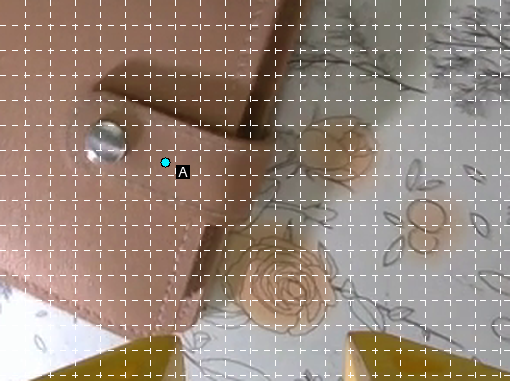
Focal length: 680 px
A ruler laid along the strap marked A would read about 45 millimeters.
